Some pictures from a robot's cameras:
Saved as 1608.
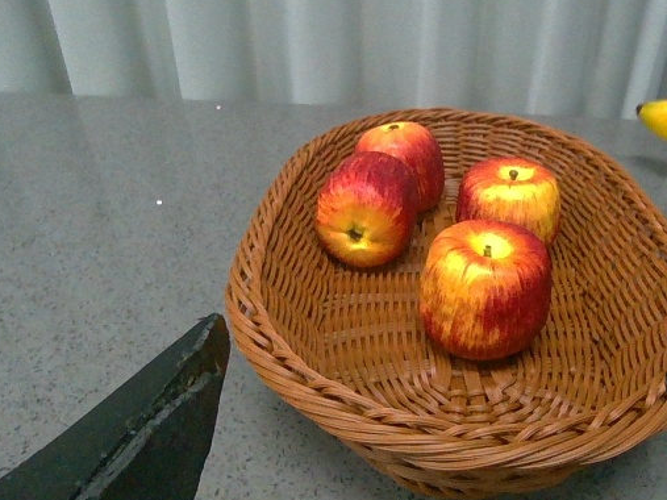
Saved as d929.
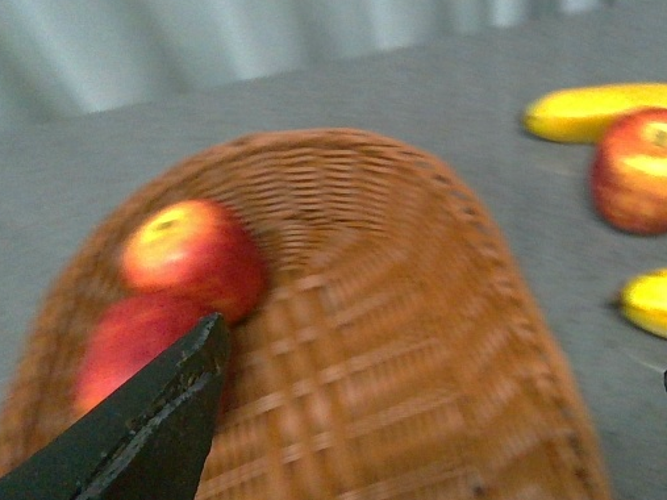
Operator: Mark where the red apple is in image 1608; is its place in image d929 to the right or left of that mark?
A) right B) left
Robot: B) left
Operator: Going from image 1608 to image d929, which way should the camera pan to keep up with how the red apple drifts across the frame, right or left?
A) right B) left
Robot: B) left
